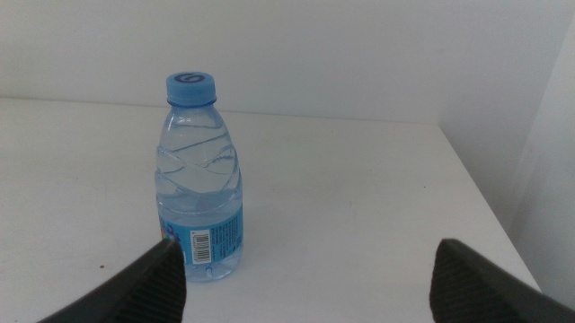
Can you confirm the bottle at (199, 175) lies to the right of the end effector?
No
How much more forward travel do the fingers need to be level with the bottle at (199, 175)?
6.5 inches or so.
